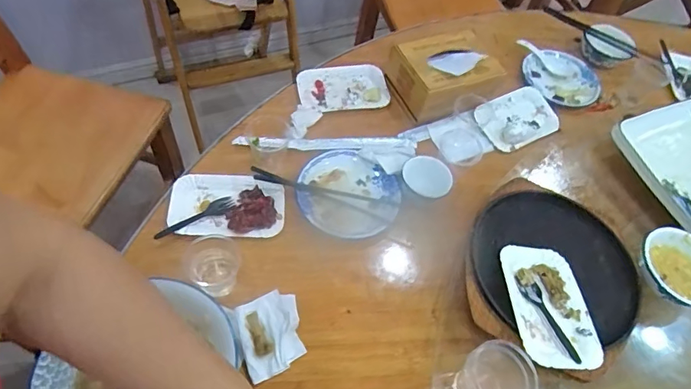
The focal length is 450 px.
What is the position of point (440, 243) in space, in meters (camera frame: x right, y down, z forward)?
(0.138, 0.071, 0.659)

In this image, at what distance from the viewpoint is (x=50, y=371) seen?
45.8cm

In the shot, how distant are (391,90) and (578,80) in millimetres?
361

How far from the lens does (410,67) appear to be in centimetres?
71.7

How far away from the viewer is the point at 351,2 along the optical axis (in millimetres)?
1724

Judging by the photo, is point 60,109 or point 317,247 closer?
point 317,247

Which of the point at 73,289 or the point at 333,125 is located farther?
the point at 333,125

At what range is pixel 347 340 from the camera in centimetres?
57.2

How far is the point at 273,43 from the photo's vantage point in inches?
68.23

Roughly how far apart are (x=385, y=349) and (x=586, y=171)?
1.432 feet

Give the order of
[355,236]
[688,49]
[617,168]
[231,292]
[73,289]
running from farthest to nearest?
[688,49]
[617,168]
[355,236]
[231,292]
[73,289]

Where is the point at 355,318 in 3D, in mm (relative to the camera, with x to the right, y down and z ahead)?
(13, 160, 589)

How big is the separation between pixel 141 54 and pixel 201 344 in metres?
1.426

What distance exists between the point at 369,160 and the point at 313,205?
0.112 meters

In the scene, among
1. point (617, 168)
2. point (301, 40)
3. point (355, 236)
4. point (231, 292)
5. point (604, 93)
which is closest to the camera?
point (231, 292)

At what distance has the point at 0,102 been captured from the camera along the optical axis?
1.008 metres

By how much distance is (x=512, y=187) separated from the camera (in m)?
0.642

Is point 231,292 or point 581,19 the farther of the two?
point 581,19

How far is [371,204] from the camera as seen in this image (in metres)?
0.680

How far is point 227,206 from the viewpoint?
2.123 ft

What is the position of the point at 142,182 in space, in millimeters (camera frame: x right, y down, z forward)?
(-588, -34, 1320)

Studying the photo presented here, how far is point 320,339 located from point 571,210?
38.6cm

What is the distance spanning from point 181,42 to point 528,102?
121.9cm
